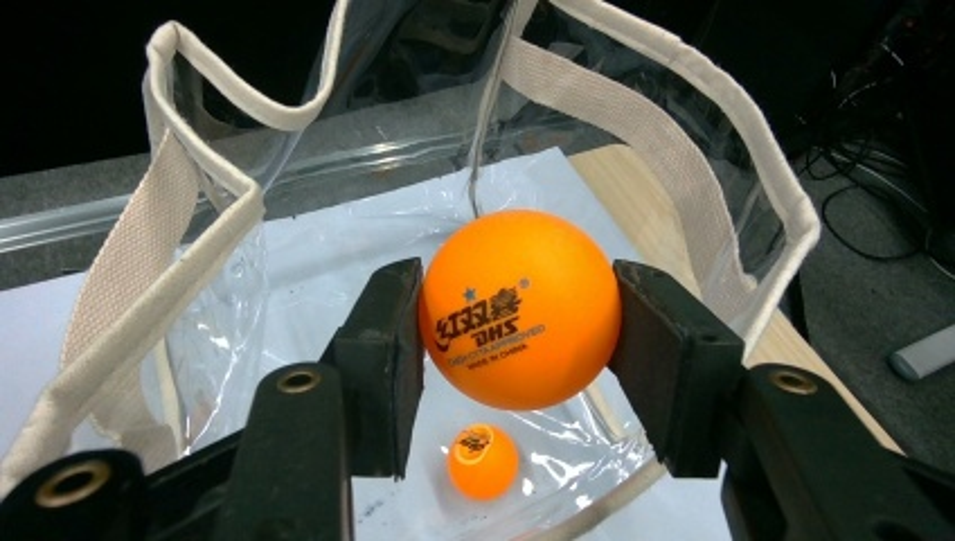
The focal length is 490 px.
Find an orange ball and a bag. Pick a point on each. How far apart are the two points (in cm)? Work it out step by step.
Orange ball: at (483, 454), depth ≈ 26.2 cm
Bag: at (559, 75), depth ≈ 24.6 cm
Difference across the image ≈ 20.0 cm
Depth difference = 26.2 − 24.6 = 1.6 cm
Straight-line distance = √(difference across the image² + depth difference²) = √(20.0² + 1.6²) = 20.1 cm
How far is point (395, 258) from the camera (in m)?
0.370
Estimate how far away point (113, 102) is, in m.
1.062
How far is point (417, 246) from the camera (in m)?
0.379
